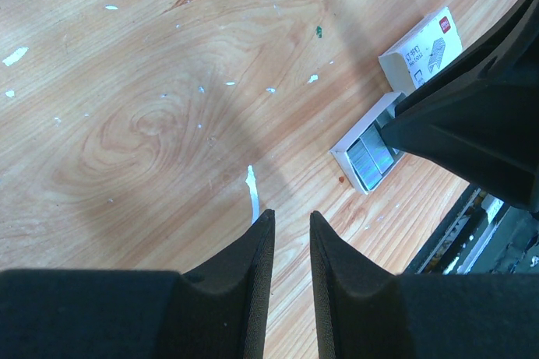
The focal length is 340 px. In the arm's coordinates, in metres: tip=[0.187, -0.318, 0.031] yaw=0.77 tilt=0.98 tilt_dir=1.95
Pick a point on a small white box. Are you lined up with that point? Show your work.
Small white box: at (428, 49)
Spot straight below the gripper: (267, 211)
Error right in the image ≈ 0.093 m
Error up in the image ≈ 0.094 m
Image right, in the arm's axes = (cos(yaw), sin(yaw)) = (cos(0.77), sin(0.77)) = (0.718, 0.696)
Image up, in the arm's axes = (-sin(yaw), cos(yaw)) = (-0.696, 0.718)
Move = error right × image right + error up × image up = 0.093 × (0.718, 0.696) + 0.094 × (-0.696, 0.718) = (0.001, 0.132) m
Goal = tip + move = (0.187, -0.318) + (0.001, 0.132) = (0.188, -0.186) m
Length of the move = √(0.001² + 0.132²) = 0.132 m
Lined up (within 0.02 m)? 0.132 ≥ 0.02, so no
